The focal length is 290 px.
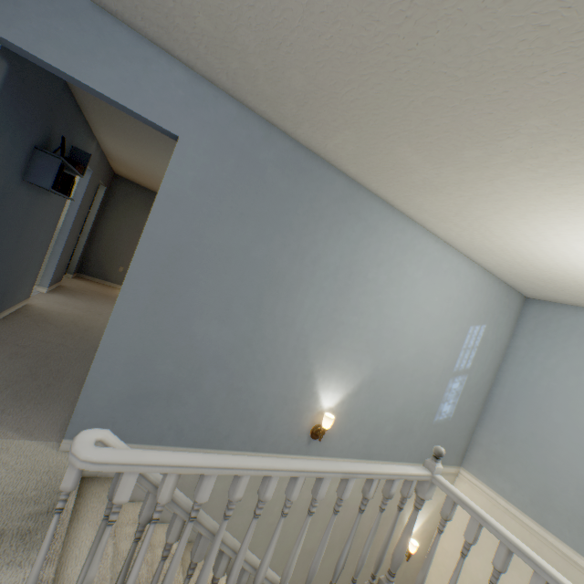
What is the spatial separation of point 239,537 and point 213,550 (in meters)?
1.88

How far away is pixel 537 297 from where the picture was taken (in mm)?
3678

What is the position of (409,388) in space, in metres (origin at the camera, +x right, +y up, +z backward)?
(1.28, -1.05, -3.19)

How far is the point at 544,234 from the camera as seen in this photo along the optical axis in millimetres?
2131

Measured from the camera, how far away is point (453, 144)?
157cm

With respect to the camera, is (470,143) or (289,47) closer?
(289,47)

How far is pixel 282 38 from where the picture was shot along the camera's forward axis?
131cm

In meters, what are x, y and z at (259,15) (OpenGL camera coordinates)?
(-0.14, 1.18, -1.25)

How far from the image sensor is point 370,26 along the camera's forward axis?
1.11 m

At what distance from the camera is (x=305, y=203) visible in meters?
2.27

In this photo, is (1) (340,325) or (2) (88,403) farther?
(1) (340,325)

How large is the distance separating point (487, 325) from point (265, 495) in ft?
11.8

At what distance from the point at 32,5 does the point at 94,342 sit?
315cm

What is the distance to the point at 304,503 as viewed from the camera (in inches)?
110

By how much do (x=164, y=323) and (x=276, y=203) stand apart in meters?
1.16

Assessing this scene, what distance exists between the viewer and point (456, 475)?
3.92 meters

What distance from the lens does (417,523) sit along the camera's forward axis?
371 centimetres

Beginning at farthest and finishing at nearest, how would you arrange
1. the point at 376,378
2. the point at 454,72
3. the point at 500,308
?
1. the point at 500,308
2. the point at 376,378
3. the point at 454,72

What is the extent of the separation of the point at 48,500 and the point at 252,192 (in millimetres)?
2108

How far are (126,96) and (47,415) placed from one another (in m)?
2.20

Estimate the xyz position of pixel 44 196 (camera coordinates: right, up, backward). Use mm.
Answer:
(-2680, 1031, -3158)

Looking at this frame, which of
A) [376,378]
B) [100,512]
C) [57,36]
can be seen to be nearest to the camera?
[57,36]

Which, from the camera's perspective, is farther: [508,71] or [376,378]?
[376,378]
